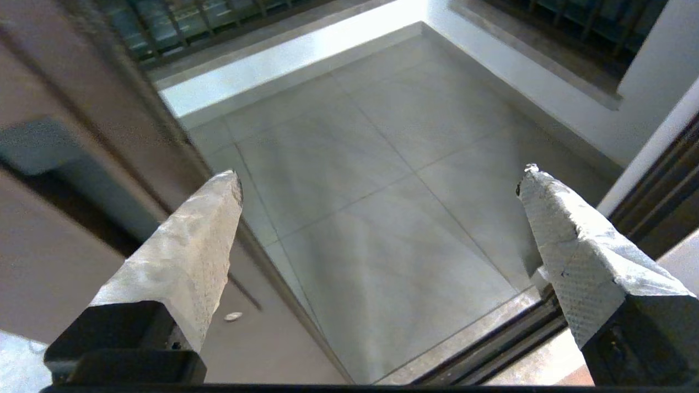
(1) Please tell me the depth of the floor track at (493, 350) as seen from the camera. I need it in metres.
Solution: approx. 1.1 metres
(2) Tell me how far it is between the spot at (531, 35) and the floor track at (493, 350). I need it in metres.
Solution: approx. 1.3 metres
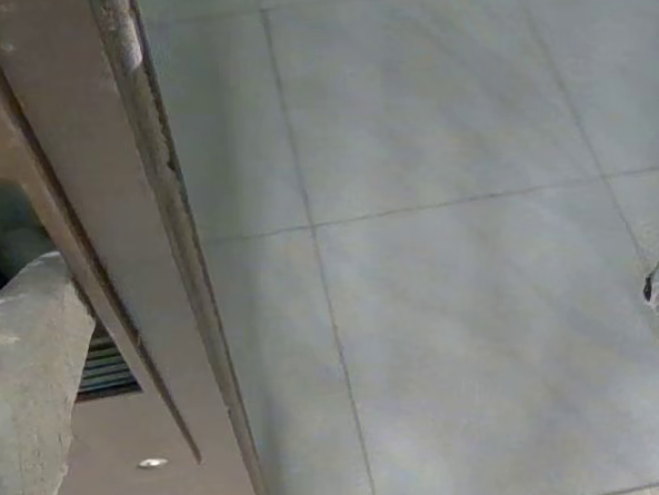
(3) Please tell me the depth of the balcony floor at (480, 236) as seen from the camera. I need it in metres.
Solution: approx. 1.5 metres
(4) Tell me how far it is between the balcony floor at (480, 236) and the spot at (365, 319). I need it in metres.
Solution: approx. 0.3 metres
